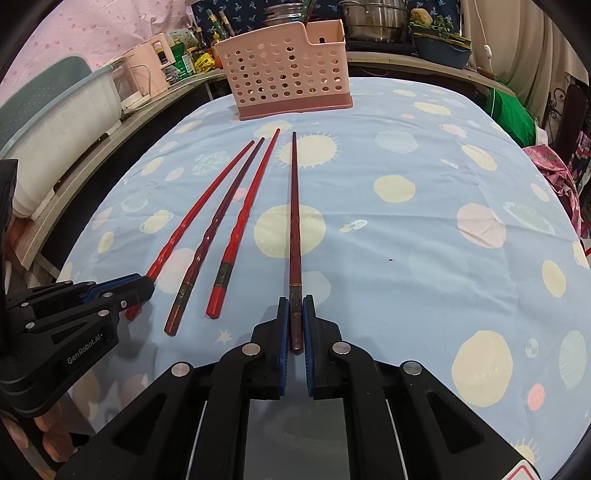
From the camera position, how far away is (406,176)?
17.9cm

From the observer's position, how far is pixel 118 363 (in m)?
0.122

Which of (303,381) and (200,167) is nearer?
(303,381)

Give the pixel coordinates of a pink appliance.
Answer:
(148, 70)

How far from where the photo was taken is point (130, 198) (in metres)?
0.262

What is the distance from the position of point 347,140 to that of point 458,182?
0.415ft

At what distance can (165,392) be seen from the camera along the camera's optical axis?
0.050 metres

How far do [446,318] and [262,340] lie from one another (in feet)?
0.338

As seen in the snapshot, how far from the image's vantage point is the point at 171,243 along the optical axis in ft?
0.595

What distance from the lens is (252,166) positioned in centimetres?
23.0

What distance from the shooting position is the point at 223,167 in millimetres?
244

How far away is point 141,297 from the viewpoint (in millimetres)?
141

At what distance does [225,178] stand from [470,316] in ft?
0.811

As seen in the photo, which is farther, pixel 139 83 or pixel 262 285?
pixel 139 83

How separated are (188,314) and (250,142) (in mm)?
215

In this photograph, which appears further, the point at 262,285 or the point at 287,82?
the point at 287,82

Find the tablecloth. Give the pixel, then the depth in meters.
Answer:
(425, 229), 0.145 meters

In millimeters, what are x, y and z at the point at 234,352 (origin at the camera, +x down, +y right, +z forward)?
(36, -22, 72)

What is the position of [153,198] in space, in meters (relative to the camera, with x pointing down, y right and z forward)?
(-0.062, -0.179, 0.241)
